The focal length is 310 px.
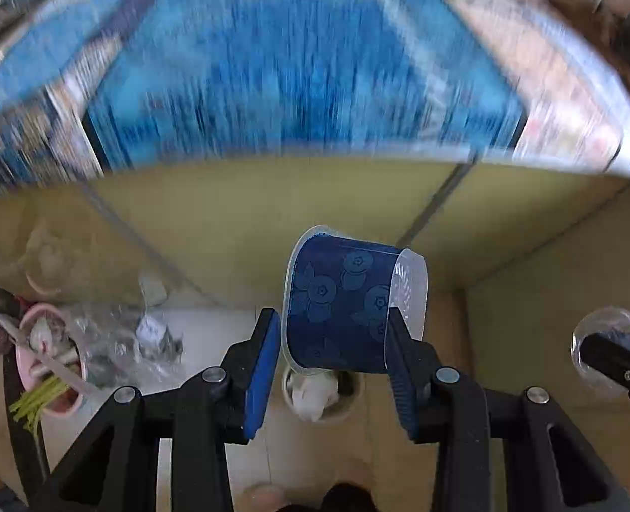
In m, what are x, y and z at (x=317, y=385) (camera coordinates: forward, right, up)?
(0.611, 0.002, -0.272)

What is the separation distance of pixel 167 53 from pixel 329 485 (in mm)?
894

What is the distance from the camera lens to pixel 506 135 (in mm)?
166

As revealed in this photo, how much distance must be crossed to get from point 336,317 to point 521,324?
1.945ft

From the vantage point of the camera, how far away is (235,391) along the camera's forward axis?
7.7 centimetres

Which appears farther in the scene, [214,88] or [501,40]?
[501,40]

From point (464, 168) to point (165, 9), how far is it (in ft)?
0.977

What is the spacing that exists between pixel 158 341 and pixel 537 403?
0.813 m

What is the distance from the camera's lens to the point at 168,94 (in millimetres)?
139

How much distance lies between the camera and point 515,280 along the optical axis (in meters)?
0.556

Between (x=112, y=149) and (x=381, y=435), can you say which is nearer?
(x=112, y=149)

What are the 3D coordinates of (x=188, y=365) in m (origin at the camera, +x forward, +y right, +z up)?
(0.703, -0.322, -0.276)

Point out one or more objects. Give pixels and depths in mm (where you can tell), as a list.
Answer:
- bench (281, 67): 147 mm
- small bin (321, 393): 604 mm
- jar (616, 320)
- cup (346, 308): 138 mm
- pink bucket (50, 368)

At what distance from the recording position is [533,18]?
15.7 centimetres

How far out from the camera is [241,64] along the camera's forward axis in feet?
0.482

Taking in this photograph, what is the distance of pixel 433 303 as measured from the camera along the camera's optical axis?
0.779m

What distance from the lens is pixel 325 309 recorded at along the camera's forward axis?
141 millimetres
